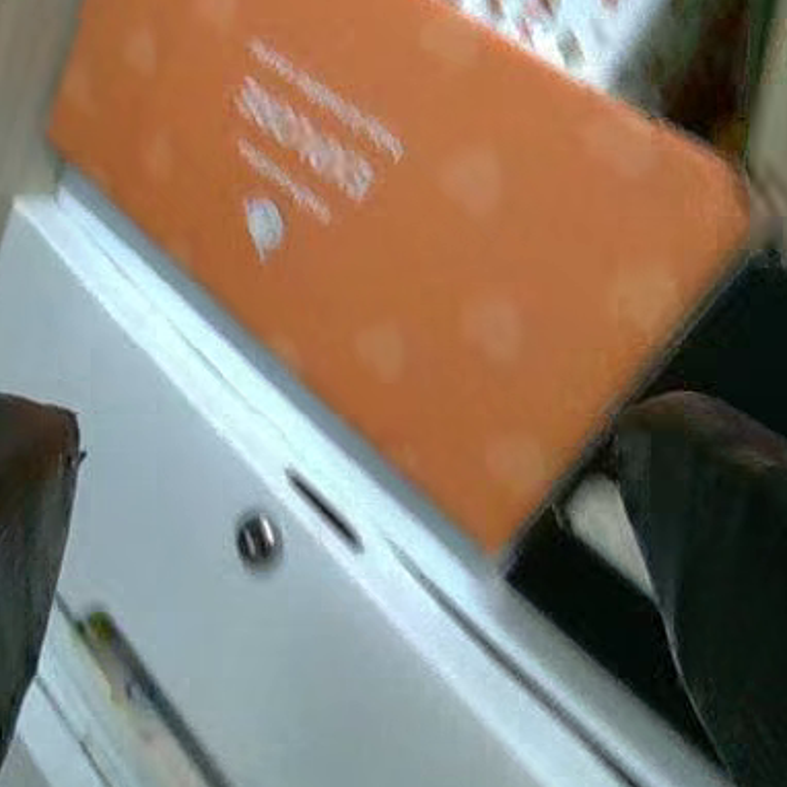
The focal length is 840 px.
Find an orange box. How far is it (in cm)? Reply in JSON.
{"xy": [433, 279], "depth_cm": 24.9}
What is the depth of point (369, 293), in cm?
26.4
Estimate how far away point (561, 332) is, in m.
0.227
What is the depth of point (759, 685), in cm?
7.5
